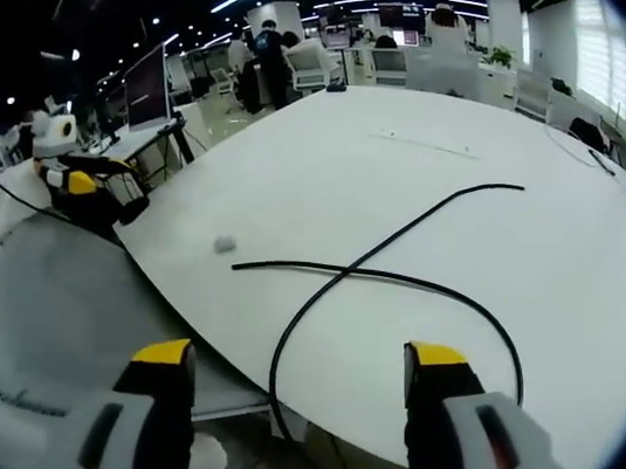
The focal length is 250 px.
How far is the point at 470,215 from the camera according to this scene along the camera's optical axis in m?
0.33

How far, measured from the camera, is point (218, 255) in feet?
1.20

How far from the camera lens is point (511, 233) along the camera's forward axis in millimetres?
292

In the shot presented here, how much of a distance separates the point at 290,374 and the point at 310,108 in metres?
0.89

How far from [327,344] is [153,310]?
0.26 m

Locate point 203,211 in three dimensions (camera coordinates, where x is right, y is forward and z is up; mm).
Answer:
(-221, 463, 48)

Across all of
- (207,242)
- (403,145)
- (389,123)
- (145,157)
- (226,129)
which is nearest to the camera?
(207,242)

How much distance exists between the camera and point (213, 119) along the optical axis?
12.988ft

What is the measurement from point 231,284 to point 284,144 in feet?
1.44

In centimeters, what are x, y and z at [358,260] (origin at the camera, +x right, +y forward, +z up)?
(5.8, 30.9, -3.2)

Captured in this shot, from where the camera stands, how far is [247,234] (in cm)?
38.7

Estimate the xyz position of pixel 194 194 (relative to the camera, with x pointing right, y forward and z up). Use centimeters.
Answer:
(-27.4, 52.3, 9.4)

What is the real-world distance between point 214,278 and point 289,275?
0.11 meters

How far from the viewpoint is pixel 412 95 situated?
34.10 inches

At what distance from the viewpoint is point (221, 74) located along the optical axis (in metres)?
3.48

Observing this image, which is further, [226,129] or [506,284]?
[226,129]

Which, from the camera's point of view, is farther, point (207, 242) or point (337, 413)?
point (207, 242)

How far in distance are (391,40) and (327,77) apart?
2.739 ft

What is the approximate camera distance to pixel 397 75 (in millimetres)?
2041

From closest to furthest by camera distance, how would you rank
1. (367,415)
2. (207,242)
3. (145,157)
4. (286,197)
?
(367,415)
(207,242)
(286,197)
(145,157)

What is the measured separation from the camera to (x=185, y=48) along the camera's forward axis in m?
3.81

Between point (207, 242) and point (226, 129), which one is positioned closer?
point (207, 242)

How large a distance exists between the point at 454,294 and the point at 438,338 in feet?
0.20
